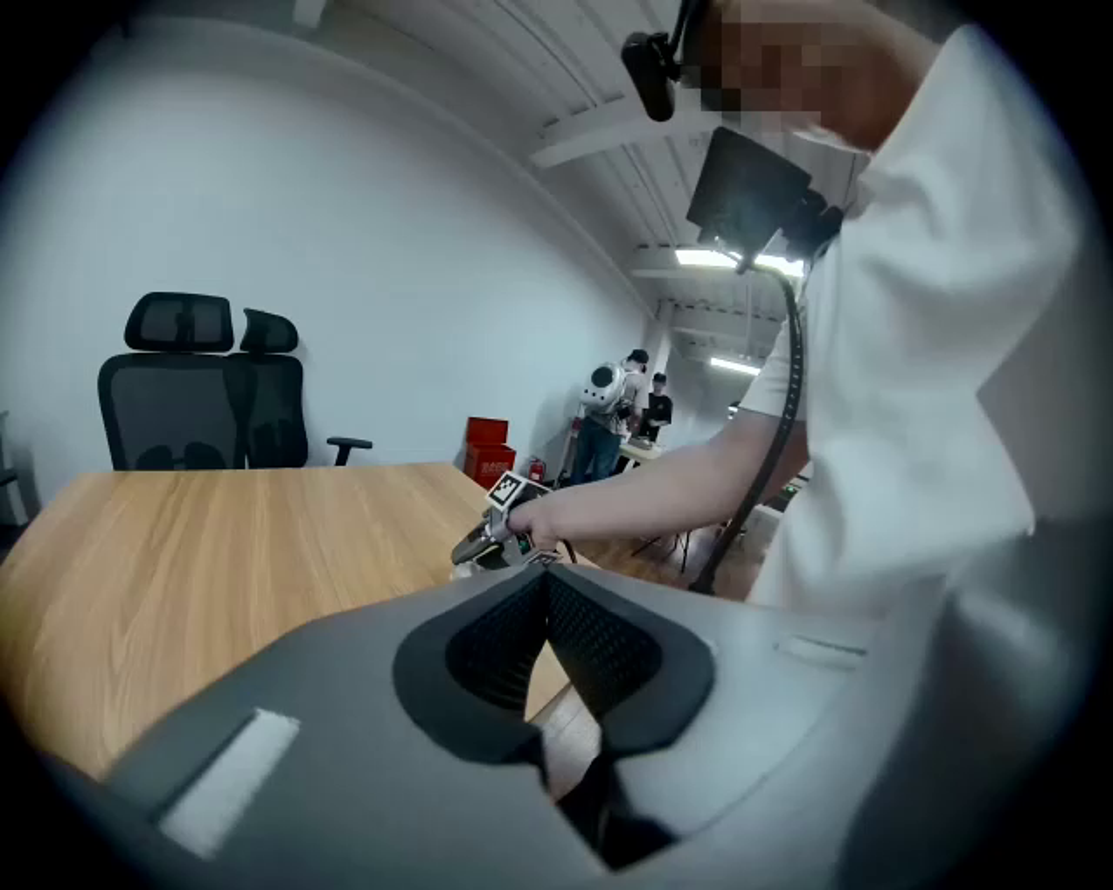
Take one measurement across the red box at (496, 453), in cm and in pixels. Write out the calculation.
Physical size ≈ 33.2 cm
Edge pixels: (467, 452), (514, 455)
Size in the image = √((514 − 467)² + (455 − 452)²) = 47 px
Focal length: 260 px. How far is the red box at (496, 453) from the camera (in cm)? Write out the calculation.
Depth = focal length × physical size / size in the image = 260 × 33.2 / 47 = 183.7 cm
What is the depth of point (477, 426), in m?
1.768
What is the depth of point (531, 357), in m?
1.900
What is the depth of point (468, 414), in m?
1.698
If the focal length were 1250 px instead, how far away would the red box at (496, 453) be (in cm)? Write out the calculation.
Depth = focal length × physical size / size in the image = 1250 × 33.2 / 47 = 883.0 cm
